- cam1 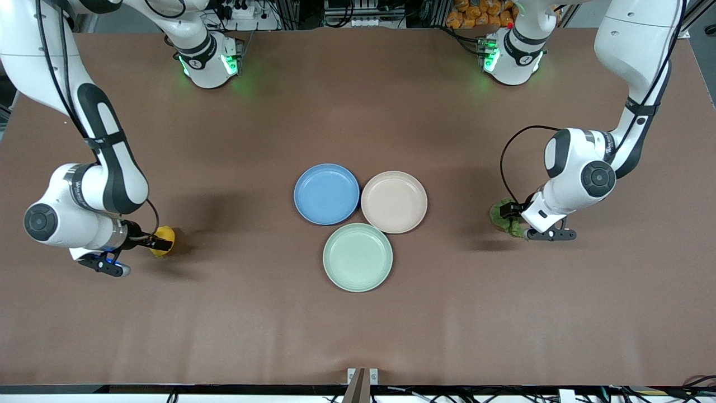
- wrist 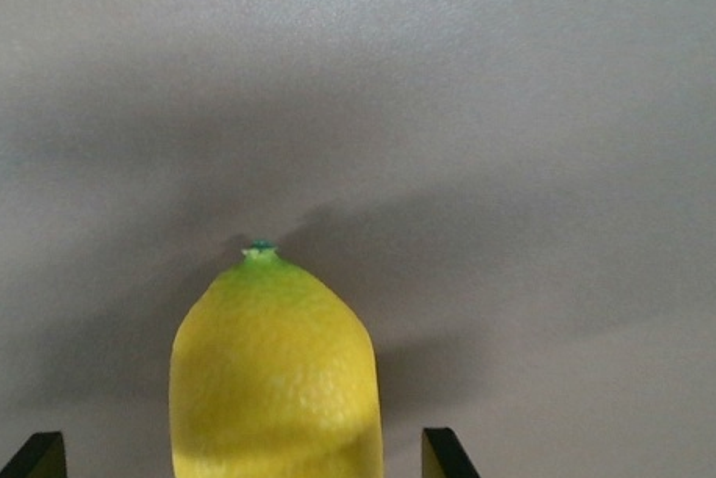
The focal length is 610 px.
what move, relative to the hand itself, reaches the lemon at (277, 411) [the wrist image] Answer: Right by 9 mm; up by 16 mm; back by 19 mm
